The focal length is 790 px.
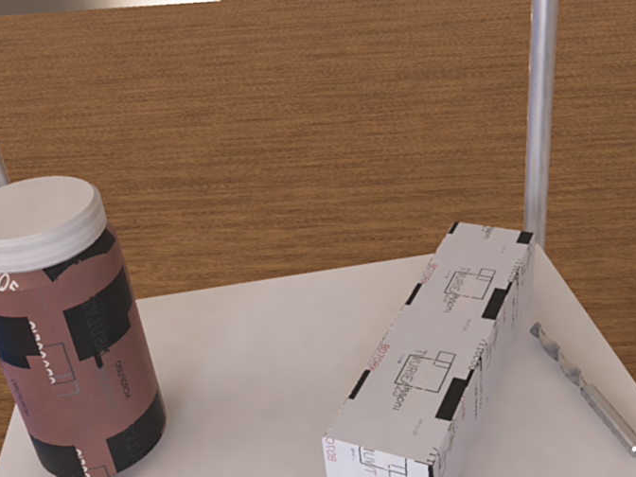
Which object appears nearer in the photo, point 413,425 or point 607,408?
point 413,425

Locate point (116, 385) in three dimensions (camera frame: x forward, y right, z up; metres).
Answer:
(0.344, -0.086, -0.063)

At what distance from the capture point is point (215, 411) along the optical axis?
39.8 centimetres

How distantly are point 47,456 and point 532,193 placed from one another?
0.30m

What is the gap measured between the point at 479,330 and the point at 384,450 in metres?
0.09

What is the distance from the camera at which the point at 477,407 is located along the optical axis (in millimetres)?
360

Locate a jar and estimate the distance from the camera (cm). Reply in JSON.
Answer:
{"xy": [63, 324], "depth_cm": 31.8}

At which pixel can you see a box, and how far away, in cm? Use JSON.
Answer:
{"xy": [436, 361], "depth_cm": 35.3}

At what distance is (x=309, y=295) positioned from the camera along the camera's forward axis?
475 mm

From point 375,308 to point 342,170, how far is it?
7.337 feet

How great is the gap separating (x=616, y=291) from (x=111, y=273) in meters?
1.82

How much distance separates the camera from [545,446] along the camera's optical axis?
1.161 feet

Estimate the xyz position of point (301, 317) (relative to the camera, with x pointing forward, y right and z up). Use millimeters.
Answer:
(457, -9, -45)

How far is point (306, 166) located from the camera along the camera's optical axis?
8.975ft

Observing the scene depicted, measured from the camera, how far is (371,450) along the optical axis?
0.31 m

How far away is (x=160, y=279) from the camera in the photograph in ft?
7.26

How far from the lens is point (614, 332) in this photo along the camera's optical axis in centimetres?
181.2
